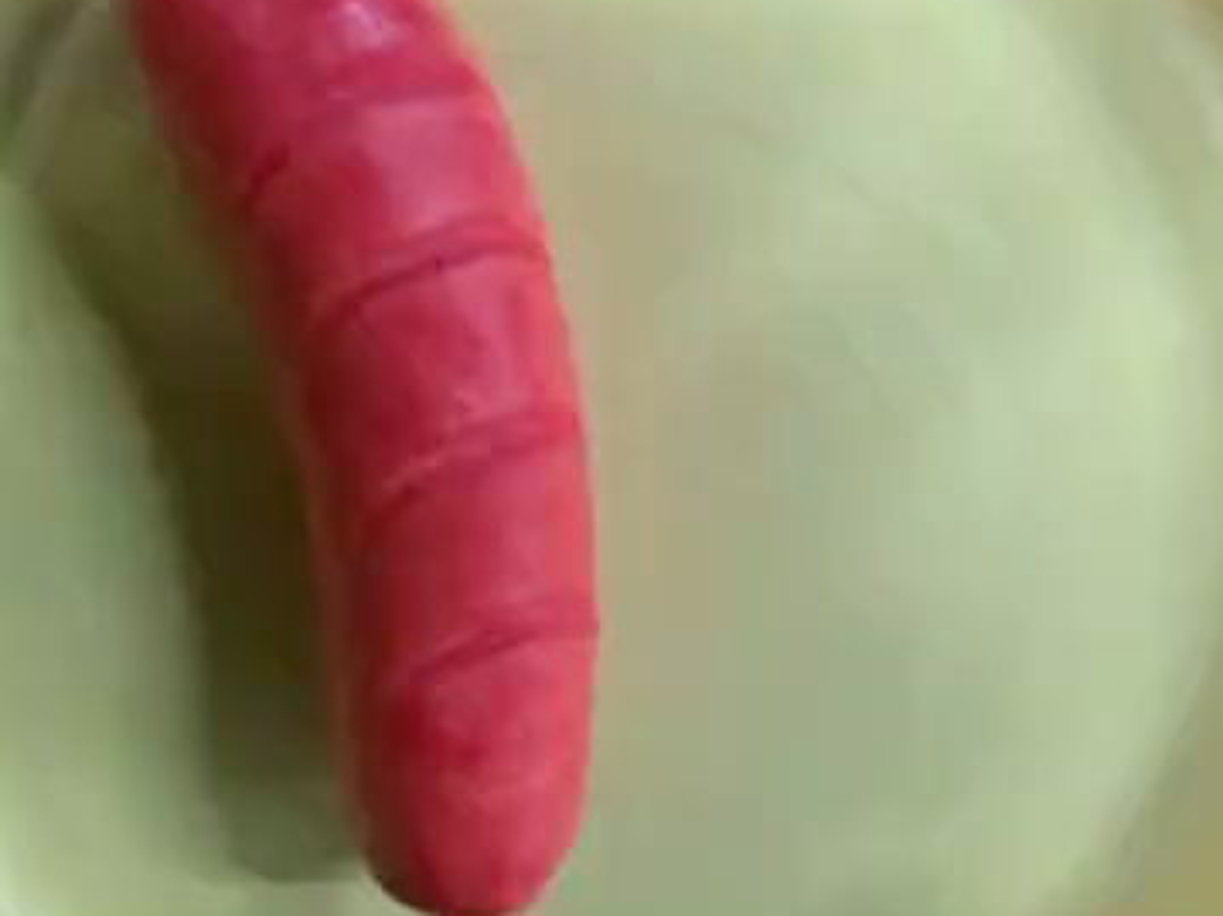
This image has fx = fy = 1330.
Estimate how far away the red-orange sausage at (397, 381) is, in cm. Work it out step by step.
True size ~ 2.6 cm
Opposite edges: (289, 413), (567, 333)
Apparent size = sqrt((567 - 289)**2 + (413 - 333)**2) = 289 px
Distance = focal length * true size / apparent size = 1330 * 2.6 / 289 = 12.0 cm
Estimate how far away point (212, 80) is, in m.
0.110
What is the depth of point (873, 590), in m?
0.153
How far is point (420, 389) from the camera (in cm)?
11.3
